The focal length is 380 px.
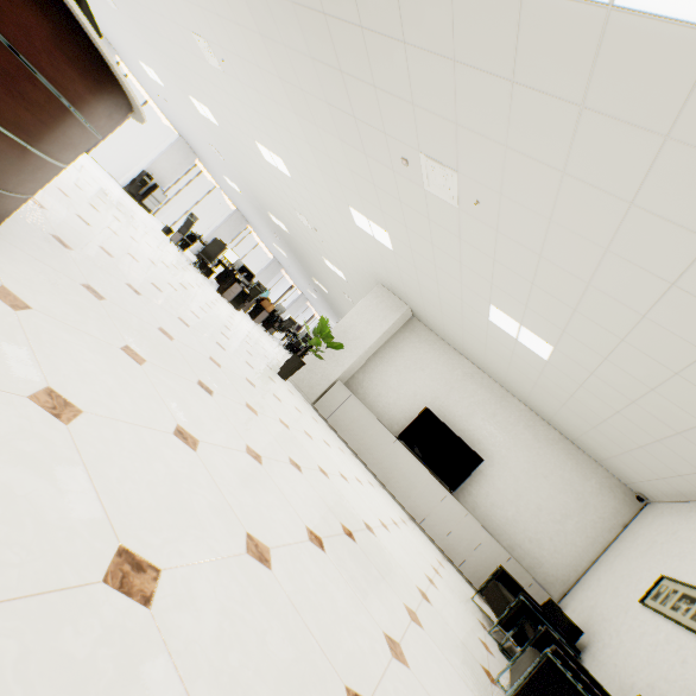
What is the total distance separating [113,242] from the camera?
16.1 ft

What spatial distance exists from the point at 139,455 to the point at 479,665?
128 inches

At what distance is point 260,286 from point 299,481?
10.7 m

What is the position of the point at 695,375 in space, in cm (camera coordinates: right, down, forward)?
(296, 24, 314)

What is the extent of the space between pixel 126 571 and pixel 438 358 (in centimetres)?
741

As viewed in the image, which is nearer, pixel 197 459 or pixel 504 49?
pixel 197 459

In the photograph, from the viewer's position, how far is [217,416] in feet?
9.36

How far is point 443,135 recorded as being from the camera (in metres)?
3.38

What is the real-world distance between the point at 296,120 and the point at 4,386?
17.9ft

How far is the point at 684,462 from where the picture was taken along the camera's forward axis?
14.1ft

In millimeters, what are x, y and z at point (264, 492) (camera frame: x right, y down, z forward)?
(-526, 916, 2406)

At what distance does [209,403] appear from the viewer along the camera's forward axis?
2939 millimetres

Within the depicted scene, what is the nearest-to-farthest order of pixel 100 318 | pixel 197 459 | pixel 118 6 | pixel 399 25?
pixel 197 459
pixel 100 318
pixel 399 25
pixel 118 6

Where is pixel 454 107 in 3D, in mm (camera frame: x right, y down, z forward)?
(852, -1916, 3038)

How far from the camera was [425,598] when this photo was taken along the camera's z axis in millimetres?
3410

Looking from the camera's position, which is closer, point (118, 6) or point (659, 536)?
point (659, 536)

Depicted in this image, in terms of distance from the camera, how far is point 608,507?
20.4 feet

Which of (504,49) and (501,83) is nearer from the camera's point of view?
(504,49)

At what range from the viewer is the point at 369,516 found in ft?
13.9

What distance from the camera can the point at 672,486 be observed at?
4.95 meters

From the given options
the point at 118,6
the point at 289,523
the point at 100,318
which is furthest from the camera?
the point at 118,6

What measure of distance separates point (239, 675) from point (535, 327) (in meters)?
4.57

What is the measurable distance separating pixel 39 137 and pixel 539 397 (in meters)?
6.71
